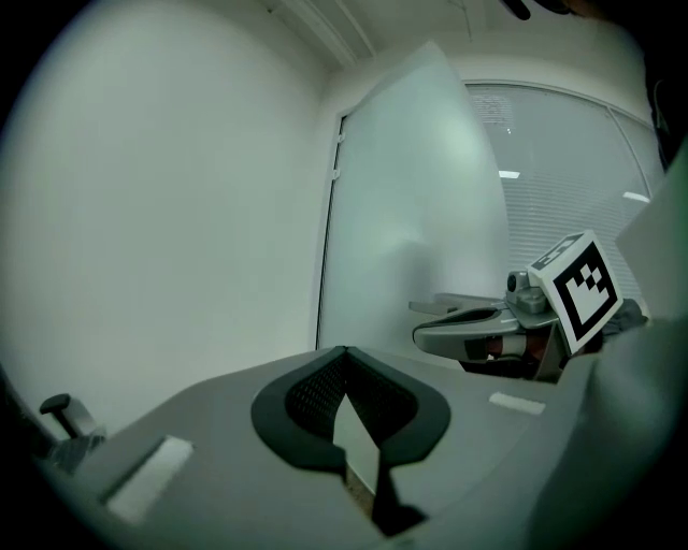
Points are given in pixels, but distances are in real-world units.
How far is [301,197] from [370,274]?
1.897 feet

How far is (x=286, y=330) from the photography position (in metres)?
0.824

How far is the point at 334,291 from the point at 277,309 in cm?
32.1

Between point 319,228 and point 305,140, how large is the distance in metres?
0.583

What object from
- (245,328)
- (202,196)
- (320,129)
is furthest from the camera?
(320,129)

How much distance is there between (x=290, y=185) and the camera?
2.622 ft

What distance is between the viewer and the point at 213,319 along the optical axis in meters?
0.544

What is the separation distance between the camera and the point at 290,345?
84.4cm

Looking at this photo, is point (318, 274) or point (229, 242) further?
point (318, 274)

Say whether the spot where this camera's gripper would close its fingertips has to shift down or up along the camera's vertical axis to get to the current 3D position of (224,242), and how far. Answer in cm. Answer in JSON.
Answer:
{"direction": "up", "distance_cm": 17.9}

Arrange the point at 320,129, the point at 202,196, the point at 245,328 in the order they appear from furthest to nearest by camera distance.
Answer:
1. the point at 320,129
2. the point at 245,328
3. the point at 202,196

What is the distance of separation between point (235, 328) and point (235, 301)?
0.123 meters

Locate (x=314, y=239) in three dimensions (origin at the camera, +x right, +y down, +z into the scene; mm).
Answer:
(-179, -199, 935)

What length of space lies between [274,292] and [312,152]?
0.887 metres

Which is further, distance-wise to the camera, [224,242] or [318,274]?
[318,274]

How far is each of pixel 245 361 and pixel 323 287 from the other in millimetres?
570

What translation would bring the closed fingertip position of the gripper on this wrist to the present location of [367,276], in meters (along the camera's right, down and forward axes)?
(0.100, -0.034, 0.666)

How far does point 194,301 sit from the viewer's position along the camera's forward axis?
19.02 inches

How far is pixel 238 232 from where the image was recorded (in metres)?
0.616

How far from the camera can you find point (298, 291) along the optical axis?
871mm

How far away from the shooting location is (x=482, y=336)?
0.368 ft

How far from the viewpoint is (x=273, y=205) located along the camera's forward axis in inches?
29.11

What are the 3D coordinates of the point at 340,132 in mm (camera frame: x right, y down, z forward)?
(-32, -974, 919)

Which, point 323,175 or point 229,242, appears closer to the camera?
point 229,242

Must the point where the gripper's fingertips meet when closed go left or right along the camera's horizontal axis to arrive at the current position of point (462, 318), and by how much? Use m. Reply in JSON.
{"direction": "right", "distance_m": 0.130}

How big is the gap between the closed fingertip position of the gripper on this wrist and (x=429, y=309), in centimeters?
30.2

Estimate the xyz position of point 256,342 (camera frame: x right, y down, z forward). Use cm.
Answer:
(-43.0, 33.9, 69.8)
